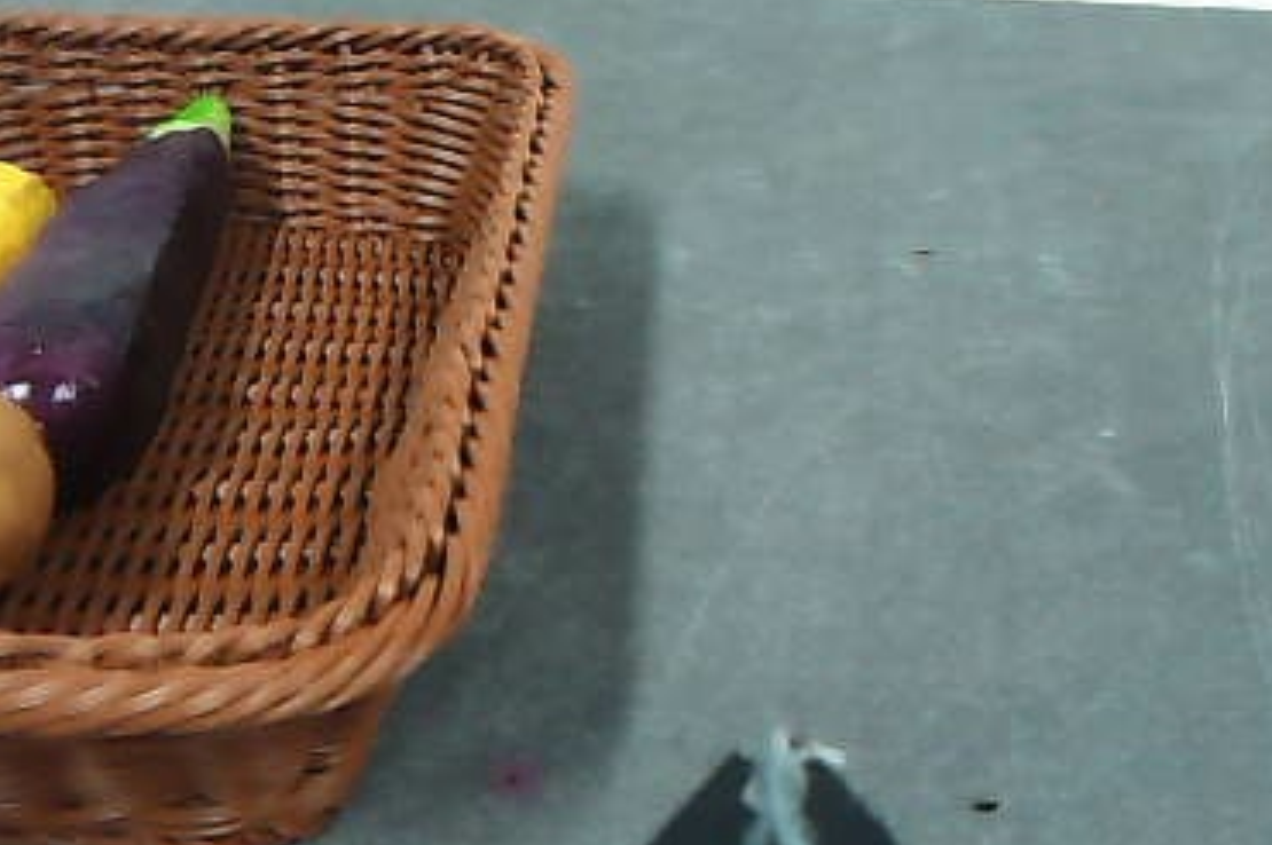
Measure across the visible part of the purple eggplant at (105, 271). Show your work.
True size ≈ 4.1 cm
Opposite edges: (48, 225), (184, 336)
Size in pixels = √((184 - 48)² + (336 - 225)²) = 176 px
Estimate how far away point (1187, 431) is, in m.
0.405
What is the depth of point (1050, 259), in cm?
48.6
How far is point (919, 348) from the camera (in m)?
0.435
